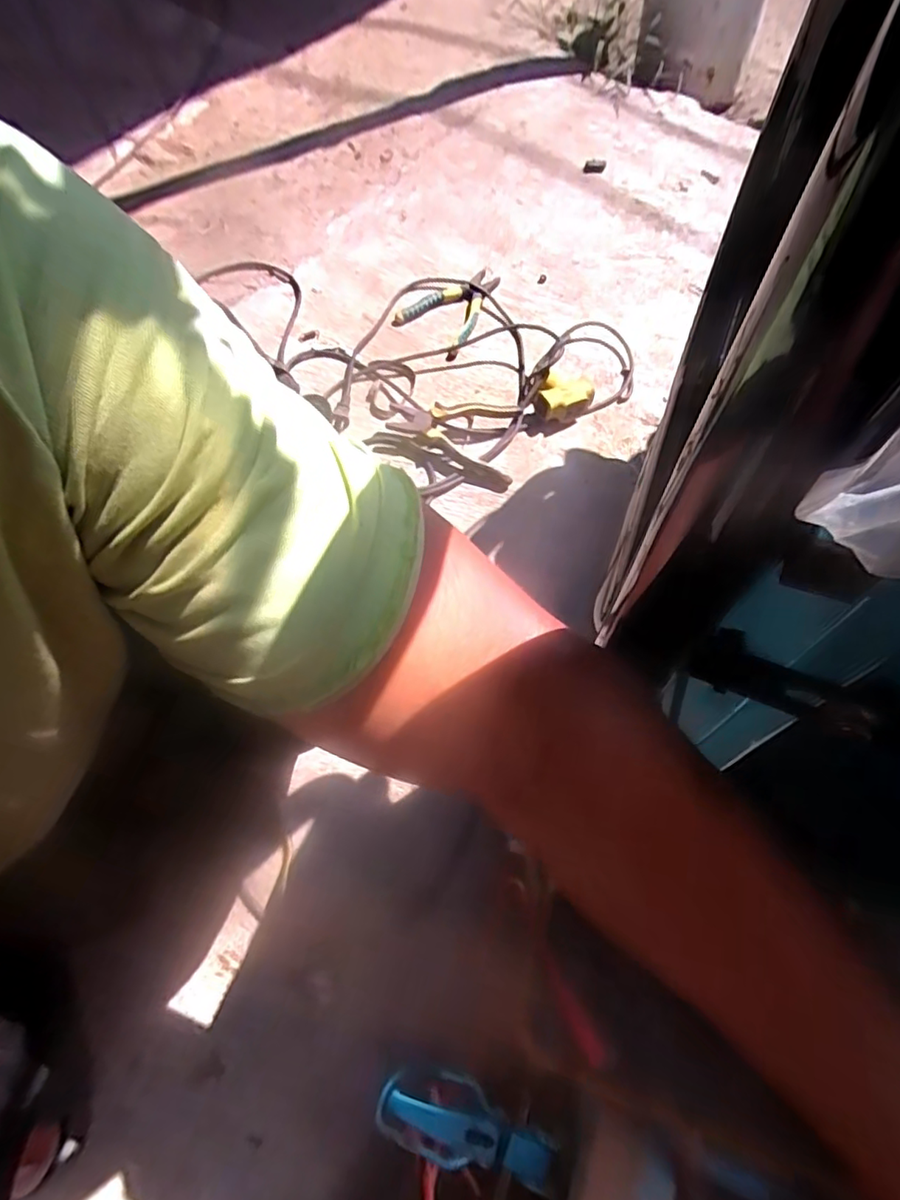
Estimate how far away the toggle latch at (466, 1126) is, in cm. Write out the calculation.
Edges: (377, 1100), (559, 1154)
Physical size across the view: about 10.3 cm
Size in pixels = sqrt((559 - 377)^2 + (1154 - 1100)^2) = 190 px
Focal length: about 580 px
Distance = focal length * physical size / size in pixels = 580 * 10.3 / 190 = 31.4 cm
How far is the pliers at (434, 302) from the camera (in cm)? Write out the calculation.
Edges: (498, 277), (446, 360)
Physical size across the view: about 15.7 cm
Size in pixels = sqrt((498 - 446)^2 + (360 - 277)^2) = 98 px
Distance = focal length * physical size / size in pixels = 580 * 15.7 / 98 = 92.9 cm
